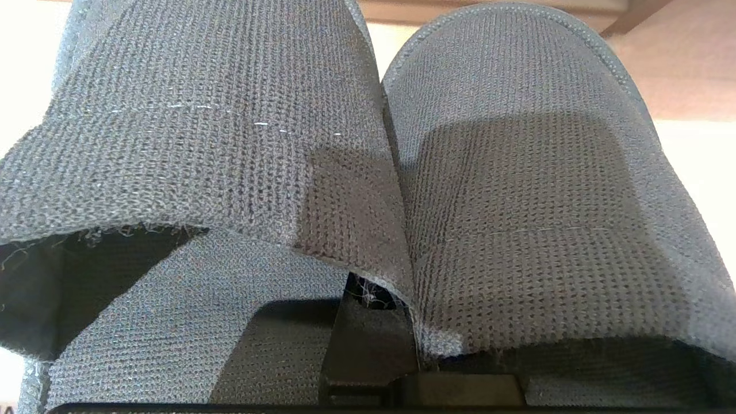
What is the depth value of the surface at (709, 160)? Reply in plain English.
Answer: I'd say 542 millimetres.
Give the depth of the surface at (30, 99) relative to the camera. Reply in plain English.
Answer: Somewhere near 568 millimetres.
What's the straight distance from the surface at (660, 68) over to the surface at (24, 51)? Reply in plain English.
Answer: They're about 963 millimetres apart.
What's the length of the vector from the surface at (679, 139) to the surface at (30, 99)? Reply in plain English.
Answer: It's about 985 millimetres.
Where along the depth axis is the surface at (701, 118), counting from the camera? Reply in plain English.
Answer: That's 543 millimetres.
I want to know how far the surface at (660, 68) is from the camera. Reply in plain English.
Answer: Estimated at 545 millimetres.
